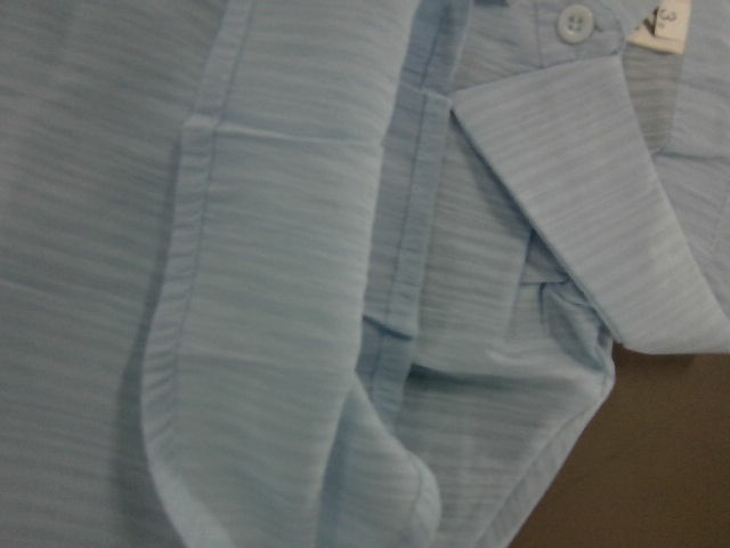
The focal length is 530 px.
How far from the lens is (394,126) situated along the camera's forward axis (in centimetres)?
16.2

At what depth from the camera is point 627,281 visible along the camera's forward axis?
167mm

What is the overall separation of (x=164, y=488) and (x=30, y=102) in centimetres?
10.7

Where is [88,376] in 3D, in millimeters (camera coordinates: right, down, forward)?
(-73, 27, 138)

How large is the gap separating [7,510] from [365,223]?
119mm

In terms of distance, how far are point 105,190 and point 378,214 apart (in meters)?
0.075

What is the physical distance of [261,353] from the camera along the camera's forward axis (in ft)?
0.449

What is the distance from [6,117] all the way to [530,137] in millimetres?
151

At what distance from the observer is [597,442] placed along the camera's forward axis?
174 mm

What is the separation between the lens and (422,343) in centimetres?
15.6

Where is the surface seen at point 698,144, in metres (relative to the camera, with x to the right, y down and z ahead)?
(0.117, -0.045, 0.185)

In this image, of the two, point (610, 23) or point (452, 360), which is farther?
point (610, 23)

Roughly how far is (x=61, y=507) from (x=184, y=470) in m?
0.033

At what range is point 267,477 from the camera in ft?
0.448

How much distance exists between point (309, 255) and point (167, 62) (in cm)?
6.7

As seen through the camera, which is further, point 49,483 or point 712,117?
point 712,117

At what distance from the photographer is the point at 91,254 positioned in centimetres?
14.0

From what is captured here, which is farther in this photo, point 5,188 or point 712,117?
point 712,117

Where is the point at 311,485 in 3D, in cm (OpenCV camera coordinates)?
(-1.4, 5.5, 13.7)

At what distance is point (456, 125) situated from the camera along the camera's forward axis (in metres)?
0.167

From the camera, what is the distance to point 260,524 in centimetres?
13.8
